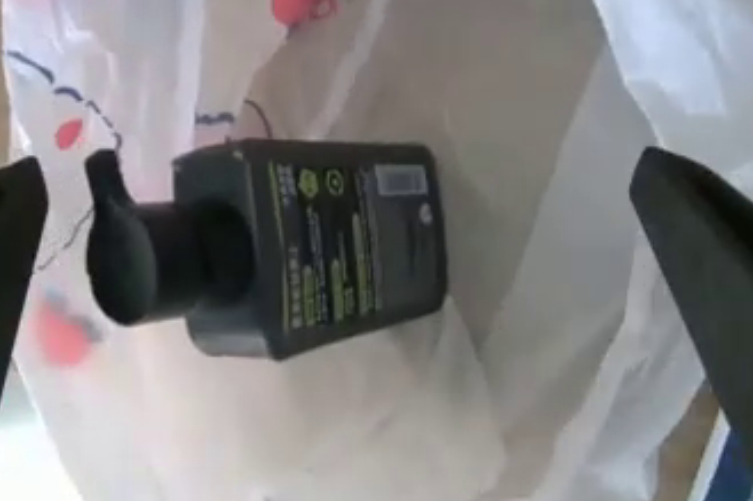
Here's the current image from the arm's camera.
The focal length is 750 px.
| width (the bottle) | 6 cm. |
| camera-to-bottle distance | 21 cm. |
